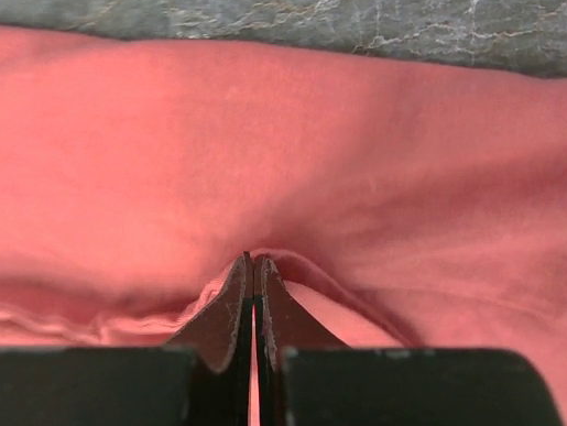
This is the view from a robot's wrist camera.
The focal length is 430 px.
1. The spot at x=61, y=21 is how far from the camera?
Depth: 15.4 centimetres.
2. How far does the spot at x=203, y=343 lie from the point of view of this shot?
The camera is 7.8 centimetres from the spot at x=203, y=343.
3. How far is the spot at x=131, y=100 from me, looking through this camera?
Maybe 15.0 centimetres.
4. Let me know the depth of the spot at x=100, y=306.
I'd estimate 20.1 centimetres.
5. Estimate how far the spot at x=61, y=21 lies from the spot at x=131, y=100 in the physical scene.
Just about 4.2 centimetres.
